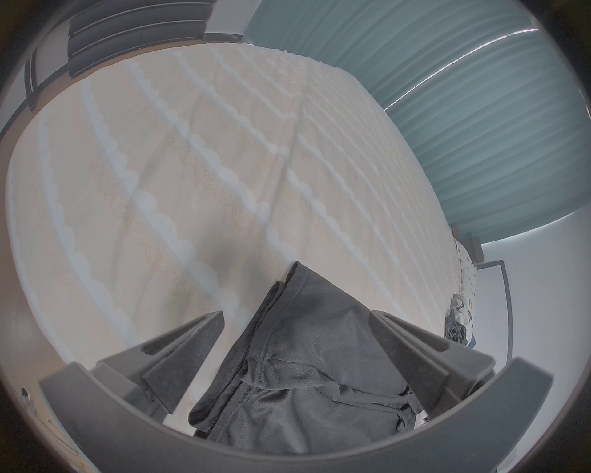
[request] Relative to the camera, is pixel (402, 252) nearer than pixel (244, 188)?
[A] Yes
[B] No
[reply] B
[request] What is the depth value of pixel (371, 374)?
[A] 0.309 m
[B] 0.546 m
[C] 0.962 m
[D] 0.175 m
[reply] D
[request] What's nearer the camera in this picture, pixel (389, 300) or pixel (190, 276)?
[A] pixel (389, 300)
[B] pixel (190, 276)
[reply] B
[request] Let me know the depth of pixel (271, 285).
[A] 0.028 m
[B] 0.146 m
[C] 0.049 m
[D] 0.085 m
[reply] B
